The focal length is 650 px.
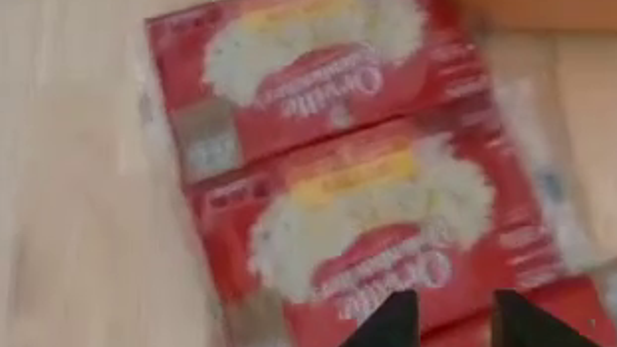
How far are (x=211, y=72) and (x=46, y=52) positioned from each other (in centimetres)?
9.5

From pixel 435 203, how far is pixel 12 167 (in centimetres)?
21.0

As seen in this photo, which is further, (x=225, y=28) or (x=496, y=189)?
(x=225, y=28)

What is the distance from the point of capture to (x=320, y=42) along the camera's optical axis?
1.111 ft

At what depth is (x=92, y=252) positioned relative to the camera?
0.320m

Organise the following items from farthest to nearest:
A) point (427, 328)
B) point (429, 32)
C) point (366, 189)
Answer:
point (429, 32), point (366, 189), point (427, 328)

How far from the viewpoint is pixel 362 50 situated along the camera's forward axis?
13.14 inches

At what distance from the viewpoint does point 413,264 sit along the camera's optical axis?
0.946 ft

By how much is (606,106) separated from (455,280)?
128 mm

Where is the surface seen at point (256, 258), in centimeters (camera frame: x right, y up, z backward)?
(-2.2, -3.8, -29.3)

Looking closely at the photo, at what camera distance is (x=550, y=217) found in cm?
29.6

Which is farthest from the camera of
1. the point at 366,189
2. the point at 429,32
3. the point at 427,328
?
the point at 429,32

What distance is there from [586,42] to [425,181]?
126 mm

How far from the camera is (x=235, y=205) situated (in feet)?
0.997

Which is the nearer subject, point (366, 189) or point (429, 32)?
point (366, 189)

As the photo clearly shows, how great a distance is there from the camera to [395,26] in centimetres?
33.7

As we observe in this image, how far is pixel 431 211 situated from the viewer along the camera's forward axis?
0.975 ft

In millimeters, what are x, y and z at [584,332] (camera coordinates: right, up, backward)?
(120, -69, -263)

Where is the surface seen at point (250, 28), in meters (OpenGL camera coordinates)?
(-0.028, 0.075, -0.348)

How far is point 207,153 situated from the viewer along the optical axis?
0.318 m

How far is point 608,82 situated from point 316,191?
6.54 inches

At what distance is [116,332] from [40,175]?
0.090 metres

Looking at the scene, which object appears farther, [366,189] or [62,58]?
[62,58]
